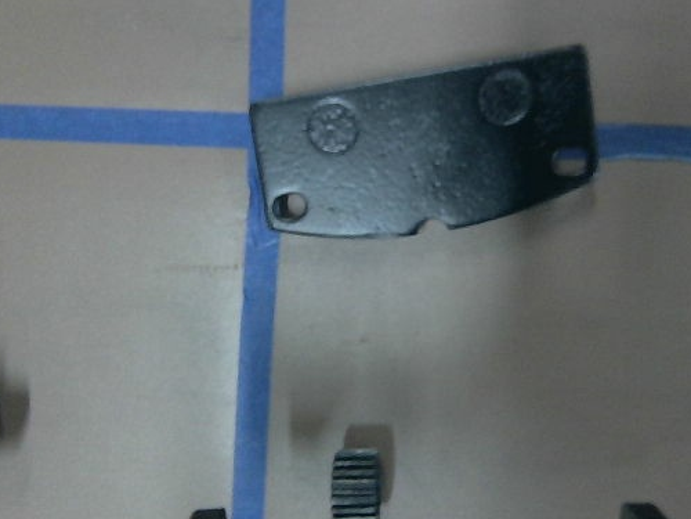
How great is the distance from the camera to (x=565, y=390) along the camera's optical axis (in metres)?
0.18

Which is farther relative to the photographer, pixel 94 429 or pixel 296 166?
pixel 94 429

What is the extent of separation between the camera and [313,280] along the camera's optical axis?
0.610 feet

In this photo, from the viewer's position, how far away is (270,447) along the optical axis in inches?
7.49

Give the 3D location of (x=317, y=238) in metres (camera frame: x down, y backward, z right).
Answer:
(-0.006, -0.185, -0.008)

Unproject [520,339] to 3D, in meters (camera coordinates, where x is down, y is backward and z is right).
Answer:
(0.023, -0.179, 0.050)

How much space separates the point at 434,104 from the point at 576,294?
0.07 m

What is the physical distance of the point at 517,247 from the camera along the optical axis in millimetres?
178

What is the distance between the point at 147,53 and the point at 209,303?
7.4cm

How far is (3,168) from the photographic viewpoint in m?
0.20

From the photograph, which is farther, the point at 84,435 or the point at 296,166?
the point at 84,435

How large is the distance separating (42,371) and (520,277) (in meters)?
0.15

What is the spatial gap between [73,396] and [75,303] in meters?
0.03

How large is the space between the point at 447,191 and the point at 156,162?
0.277 ft

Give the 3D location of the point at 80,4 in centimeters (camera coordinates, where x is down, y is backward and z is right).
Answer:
(-7.3, -19.0, -7.6)

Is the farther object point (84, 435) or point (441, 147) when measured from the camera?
point (84, 435)

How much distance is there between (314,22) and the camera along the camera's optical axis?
0.18m

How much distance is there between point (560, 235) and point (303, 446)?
0.10 metres

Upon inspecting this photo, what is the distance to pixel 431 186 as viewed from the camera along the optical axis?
6.73 inches

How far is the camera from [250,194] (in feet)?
0.61

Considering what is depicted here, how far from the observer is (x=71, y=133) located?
0.632 feet
